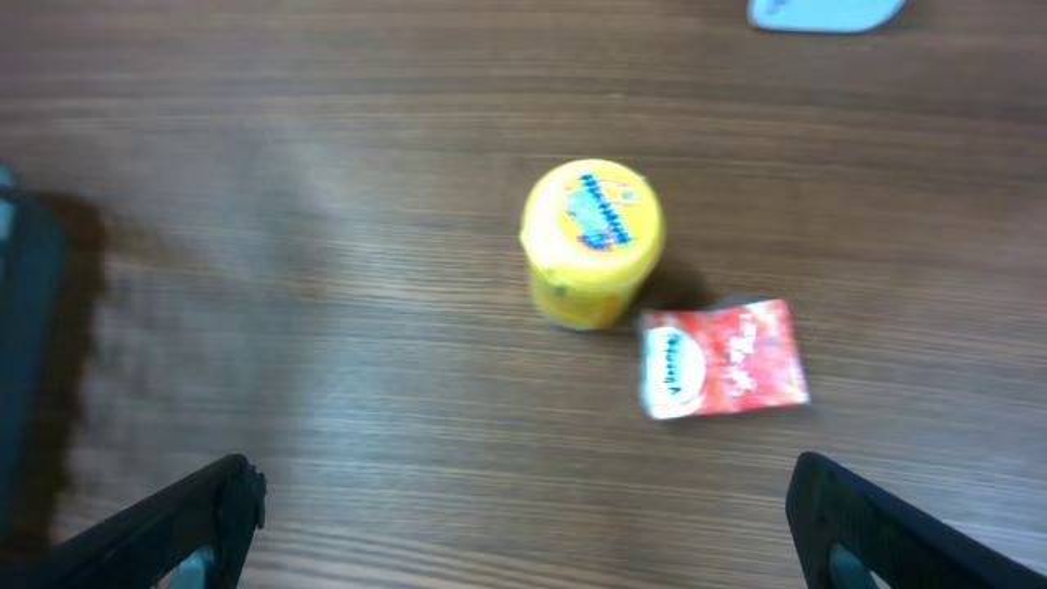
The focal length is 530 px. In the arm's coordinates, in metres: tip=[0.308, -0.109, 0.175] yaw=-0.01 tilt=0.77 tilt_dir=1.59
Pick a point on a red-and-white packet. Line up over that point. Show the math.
Red-and-white packet: at (722, 354)
Spot straight below the gripper: (531, 474)
Error right in the picture ≈ 0.091 m
Error up in the picture ≈ 0.056 m
Picture right, in the arm's axes = (cos(yaw), sin(yaw)) = (cos(-0.01), sin(-0.01)) = (1.000, -0.010)
Picture up, in the arm's axes = (-sin(yaw), cos(yaw)) = (0.010, 1.000)
Move = error right × picture right + error up × picture up = 0.091 × (1.000, -0.010) + 0.056 × (0.010, 1.000) = (0.092, 0.055) m
Target = tip + move = (0.308, -0.109) + (0.092, 0.055) = (0.400, -0.054) m
Length of the move = √(0.092² + 0.055²) = 0.107 m
Lined up before moving (within 0.02 m)? 0.107 ≥ 0.02, so no
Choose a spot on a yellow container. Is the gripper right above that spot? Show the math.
Yellow container: at (594, 228)
Spot straight below the gripper: (531, 474)
Error right in the picture ≈ 0.025 m
Error up in the picture ≈ 0.092 m
Picture right, in the arm's axes = (cos(yaw), sin(yaw)) = (cos(-0.01), sin(-0.01)) = (1.000, -0.010)
Picture up, in the arm's axes = (-sin(yaw), cos(yaw)) = (0.010, 1.000)
Move = error right × picture right + error up × picture up = 0.025 × (1.000, -0.010) + 0.092 × (0.010, 1.000) = (0.026, 0.092) m
Target = tip + move = (0.308, -0.109) + (0.026, 0.092) = (0.334, -0.017) m
Length of the move = √(0.026² + 0.092²) = 0.096 m
Lined up (within 0.02 m)? 0.096 ≥ 0.02, so no
